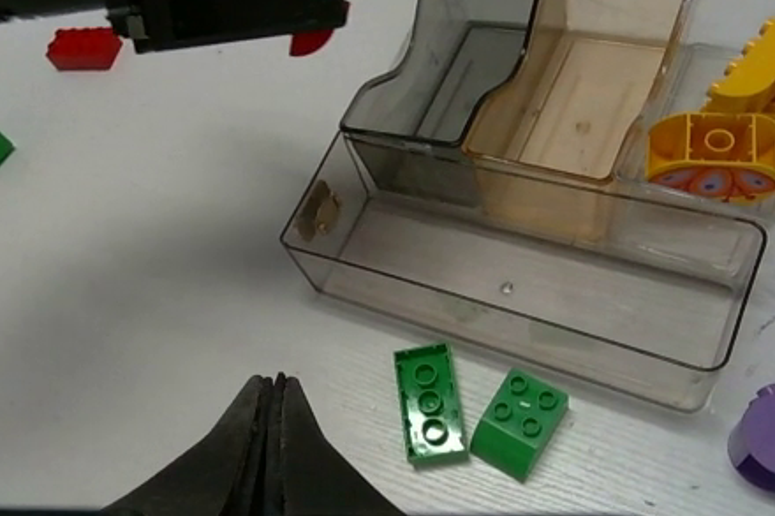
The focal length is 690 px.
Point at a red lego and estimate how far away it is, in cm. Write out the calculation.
Pixel: (94, 48)
Opposite edges: (48, 50), (120, 47)
Span in the image = sqrt((120 - 48)^2 + (50 - 47)^2) = 72 px
Actual span ≈ 6.7 cm
Distance = focal length * actual span / span in the image = 690 * 6.7 / 72 = 64.2 cm
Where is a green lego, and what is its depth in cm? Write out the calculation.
Pixel: (524, 414)
Opposite edges: (493, 466), (542, 382)
Span in the image = sqrt((542 - 493)^2 + (466 - 382)^2) = 97 px
Actual span ≈ 4.9 cm
Distance = focal length * actual span / span in the image = 690 * 4.9 / 97 = 34.9 cm
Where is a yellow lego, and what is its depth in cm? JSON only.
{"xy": [719, 157], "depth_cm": 34.8}
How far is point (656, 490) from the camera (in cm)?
33.1
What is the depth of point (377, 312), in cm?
42.3
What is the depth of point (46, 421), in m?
0.471
